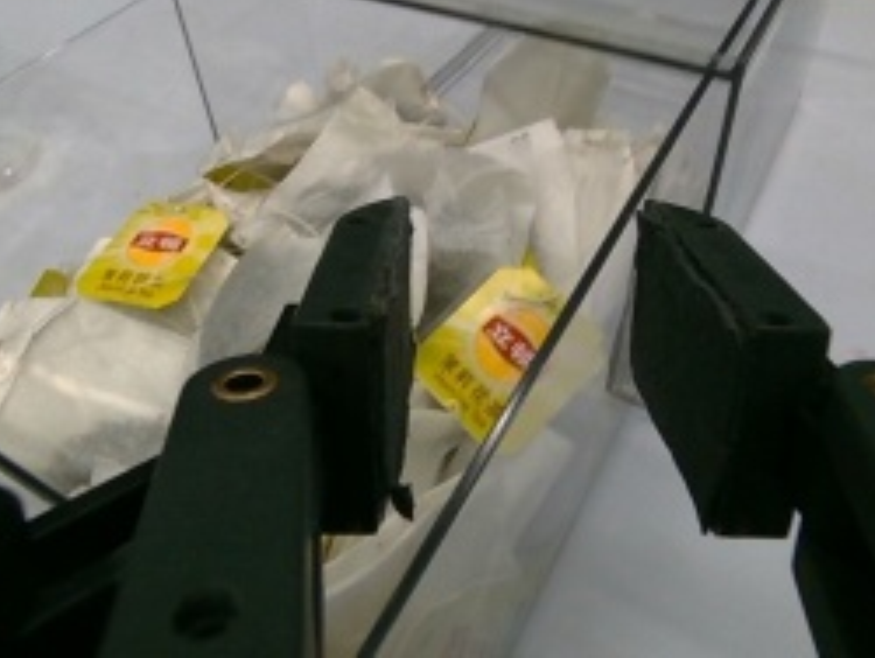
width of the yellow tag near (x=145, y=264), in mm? The yellow tag near (x=145, y=264): about 31 millimetres.
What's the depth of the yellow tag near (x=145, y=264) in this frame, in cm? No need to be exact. Approximately 18 centimetres.
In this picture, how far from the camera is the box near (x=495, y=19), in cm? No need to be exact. Its depth is about 16 centimetres.
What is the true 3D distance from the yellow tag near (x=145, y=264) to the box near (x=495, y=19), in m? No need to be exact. They're about 0.10 metres apart.
